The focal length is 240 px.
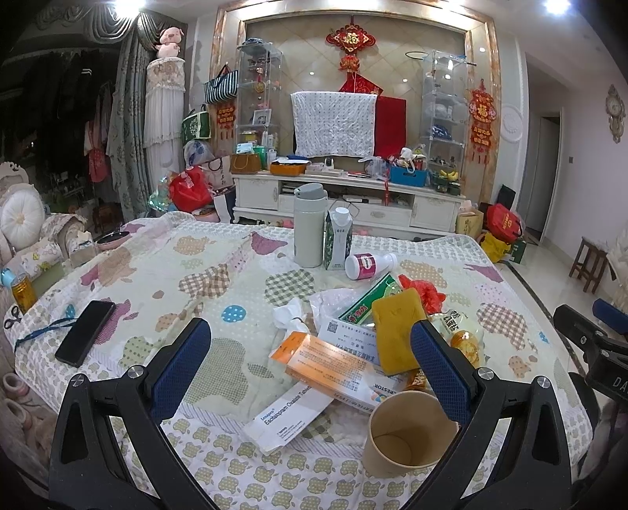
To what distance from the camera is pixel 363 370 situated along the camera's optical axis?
247mm

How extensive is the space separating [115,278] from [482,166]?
2.578 meters

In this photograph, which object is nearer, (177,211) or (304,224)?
(304,224)

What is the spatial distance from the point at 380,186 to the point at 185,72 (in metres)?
2.453

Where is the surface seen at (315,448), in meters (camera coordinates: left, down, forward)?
(-0.005, 0.196, 0.190)

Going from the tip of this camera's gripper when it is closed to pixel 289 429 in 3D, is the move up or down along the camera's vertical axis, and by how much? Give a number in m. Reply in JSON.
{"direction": "down", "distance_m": 0.133}

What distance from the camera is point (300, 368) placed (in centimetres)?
23.4

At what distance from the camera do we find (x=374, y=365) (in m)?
0.258

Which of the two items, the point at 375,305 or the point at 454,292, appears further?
the point at 454,292

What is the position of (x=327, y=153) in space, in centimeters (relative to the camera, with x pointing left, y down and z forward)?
(-14.6, -92.3, 202.4)

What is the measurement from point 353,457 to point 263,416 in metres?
0.102

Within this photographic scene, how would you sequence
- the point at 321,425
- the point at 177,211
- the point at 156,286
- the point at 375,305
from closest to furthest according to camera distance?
the point at 321,425 → the point at 375,305 → the point at 156,286 → the point at 177,211

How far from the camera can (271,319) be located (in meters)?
0.371

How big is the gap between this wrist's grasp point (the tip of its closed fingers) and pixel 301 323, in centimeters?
20.2

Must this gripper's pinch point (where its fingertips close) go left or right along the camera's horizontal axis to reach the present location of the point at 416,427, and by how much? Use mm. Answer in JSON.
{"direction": "right", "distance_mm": 103}

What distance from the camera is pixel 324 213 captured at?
48.0 centimetres

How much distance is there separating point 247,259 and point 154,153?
2.197 m

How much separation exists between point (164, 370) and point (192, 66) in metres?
3.064

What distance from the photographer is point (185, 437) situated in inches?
7.10

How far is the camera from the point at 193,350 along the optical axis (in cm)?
8.9

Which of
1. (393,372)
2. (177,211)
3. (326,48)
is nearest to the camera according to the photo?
(393,372)

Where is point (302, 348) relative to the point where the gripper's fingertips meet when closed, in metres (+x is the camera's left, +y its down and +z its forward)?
(0.009, 0.067, 0.126)

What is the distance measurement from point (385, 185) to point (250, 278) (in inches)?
60.47

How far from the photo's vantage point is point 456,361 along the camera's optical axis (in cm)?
7.4

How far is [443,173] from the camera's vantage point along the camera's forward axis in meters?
1.597

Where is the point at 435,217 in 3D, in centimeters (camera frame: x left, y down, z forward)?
(-100.2, -31.8, 175.0)

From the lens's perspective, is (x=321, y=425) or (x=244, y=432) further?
(x=321, y=425)
